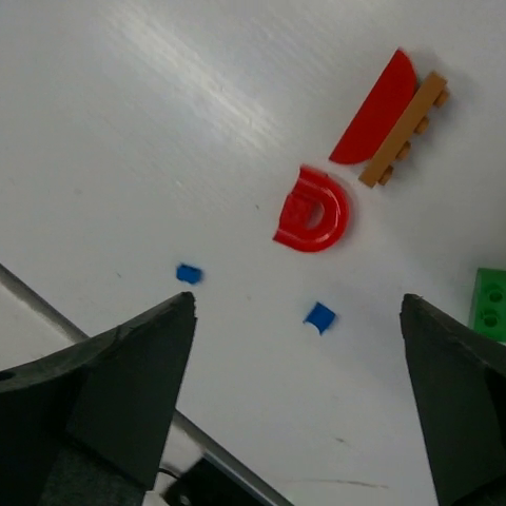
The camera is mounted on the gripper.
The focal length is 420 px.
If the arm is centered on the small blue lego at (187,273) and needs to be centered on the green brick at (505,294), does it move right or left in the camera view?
right
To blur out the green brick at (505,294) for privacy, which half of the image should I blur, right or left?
right
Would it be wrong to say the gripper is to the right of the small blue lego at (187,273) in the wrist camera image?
no
